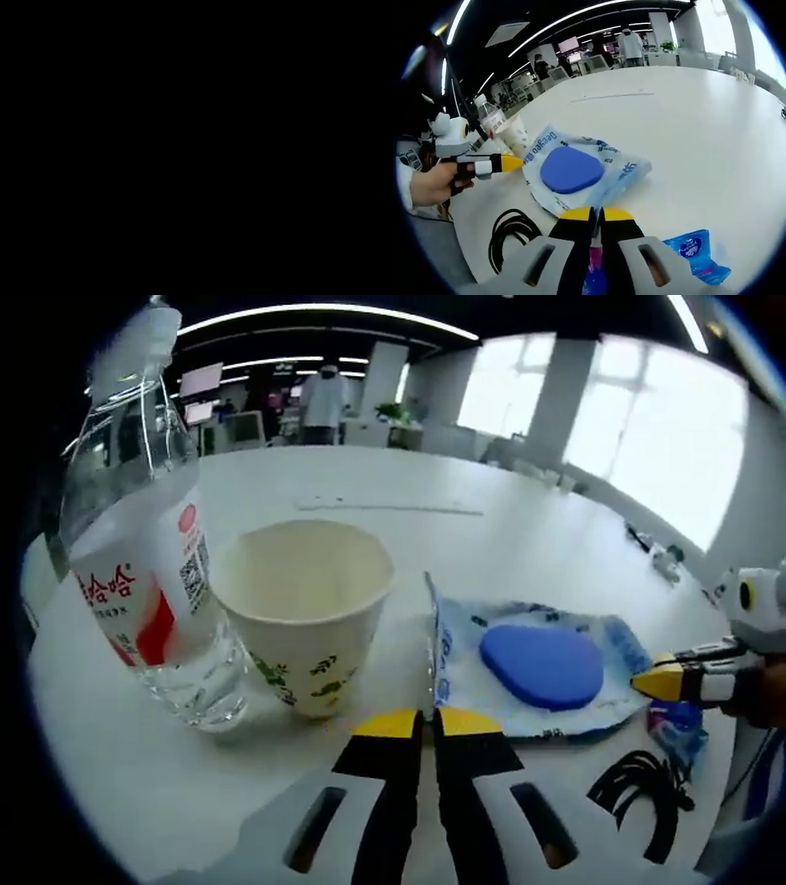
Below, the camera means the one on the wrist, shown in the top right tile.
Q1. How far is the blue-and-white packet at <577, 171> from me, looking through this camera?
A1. Approximately 17 centimetres.

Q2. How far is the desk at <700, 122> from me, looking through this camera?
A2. Approximately 19 centimetres.

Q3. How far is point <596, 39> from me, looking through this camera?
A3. Approximately 227 centimetres.

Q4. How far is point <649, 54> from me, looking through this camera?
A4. Approximately 201 centimetres.

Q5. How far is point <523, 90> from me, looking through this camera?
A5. Approximately 381 centimetres.

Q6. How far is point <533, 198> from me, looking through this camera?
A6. Approximately 17 centimetres.

